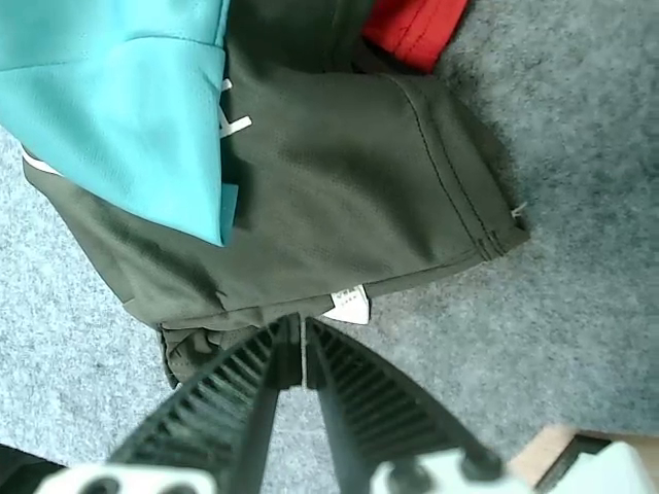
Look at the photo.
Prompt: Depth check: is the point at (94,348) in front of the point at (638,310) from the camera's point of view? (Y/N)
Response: N

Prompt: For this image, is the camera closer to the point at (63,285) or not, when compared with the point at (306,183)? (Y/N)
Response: N

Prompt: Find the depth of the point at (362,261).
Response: 7.8 inches

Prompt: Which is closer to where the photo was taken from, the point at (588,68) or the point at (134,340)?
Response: The point at (588,68)

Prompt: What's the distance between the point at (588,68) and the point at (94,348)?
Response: 12.7 inches

